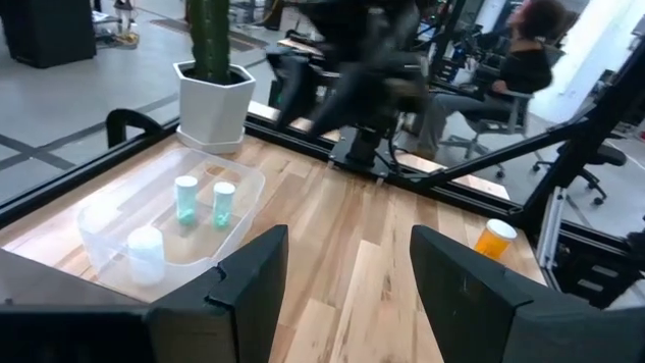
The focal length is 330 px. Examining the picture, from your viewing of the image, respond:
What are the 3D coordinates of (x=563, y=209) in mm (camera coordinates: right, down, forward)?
(475, 55, 638)

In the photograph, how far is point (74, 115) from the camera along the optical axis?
2.255 m

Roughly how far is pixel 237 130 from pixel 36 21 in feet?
10.039

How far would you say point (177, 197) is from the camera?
44.1 centimetres

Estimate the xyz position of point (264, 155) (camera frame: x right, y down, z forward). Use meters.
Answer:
(-0.119, -0.053, 0.677)

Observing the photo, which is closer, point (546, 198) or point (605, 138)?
point (605, 138)

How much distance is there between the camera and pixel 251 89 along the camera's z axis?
60.4 centimetres

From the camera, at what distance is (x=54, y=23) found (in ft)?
8.884

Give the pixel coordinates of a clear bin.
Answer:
(164, 218)

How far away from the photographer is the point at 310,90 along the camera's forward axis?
0.331m

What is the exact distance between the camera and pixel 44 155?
72.49 inches

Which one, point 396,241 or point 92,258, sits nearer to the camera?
point 92,258

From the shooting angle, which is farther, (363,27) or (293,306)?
(293,306)

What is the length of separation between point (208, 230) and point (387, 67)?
1.056 feet

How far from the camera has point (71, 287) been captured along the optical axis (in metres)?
0.278

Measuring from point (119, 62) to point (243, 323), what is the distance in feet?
12.806

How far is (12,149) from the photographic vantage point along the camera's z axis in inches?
71.69

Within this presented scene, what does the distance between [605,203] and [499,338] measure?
3.738m
